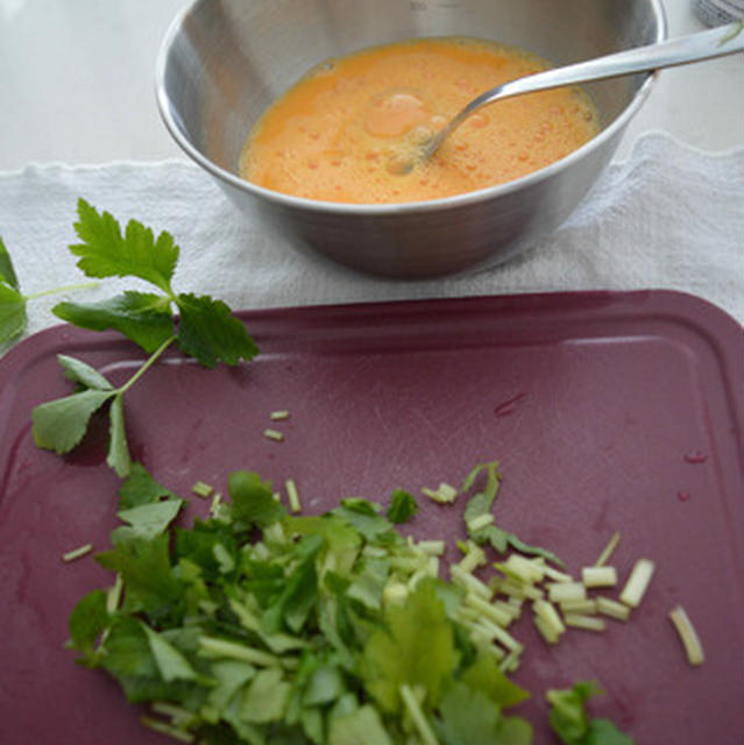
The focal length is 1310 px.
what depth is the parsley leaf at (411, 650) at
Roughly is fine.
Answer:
35 cm.
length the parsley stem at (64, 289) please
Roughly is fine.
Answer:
3 cm.
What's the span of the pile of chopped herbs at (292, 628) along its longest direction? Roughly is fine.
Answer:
16 cm.
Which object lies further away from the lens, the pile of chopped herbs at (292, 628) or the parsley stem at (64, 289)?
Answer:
The parsley stem.
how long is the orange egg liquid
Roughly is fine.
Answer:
12 cm.
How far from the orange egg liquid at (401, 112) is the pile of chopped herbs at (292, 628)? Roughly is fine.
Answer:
20 cm.
